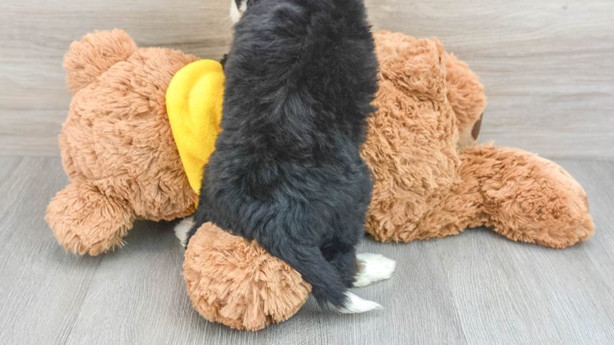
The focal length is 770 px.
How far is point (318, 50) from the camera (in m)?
0.706
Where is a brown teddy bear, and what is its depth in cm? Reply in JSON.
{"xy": [394, 154], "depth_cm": 79.8}
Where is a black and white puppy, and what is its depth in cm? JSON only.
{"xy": [296, 109], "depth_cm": 70.1}
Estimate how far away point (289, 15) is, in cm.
70.7
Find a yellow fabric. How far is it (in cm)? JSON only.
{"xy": [195, 114], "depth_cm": 78.4}
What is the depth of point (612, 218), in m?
0.912
